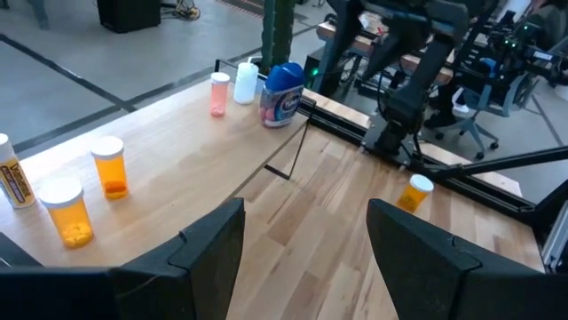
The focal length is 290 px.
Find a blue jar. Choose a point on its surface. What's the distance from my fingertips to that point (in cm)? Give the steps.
Where the fingertips would meet: pixel (312, 212), depth ~ 11.0 cm
Blue jar: pixel (283, 93), depth ~ 41.1 cm
Ahead = object depth - fingertip depth = 41.1 - 11.0 = 30.1 cm
Right of the fingertips ~ -1.3 cm
Down from the fingertips ~ -11.7 cm
Distance = sqrt(ahead**2 + right**2 + down**2) = sqrt(30.1**2 + (-1.3)**2 + (-11.7)**2) = 32.3 cm
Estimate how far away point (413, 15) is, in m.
0.34
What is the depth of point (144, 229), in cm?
27.4
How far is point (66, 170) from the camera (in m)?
0.30
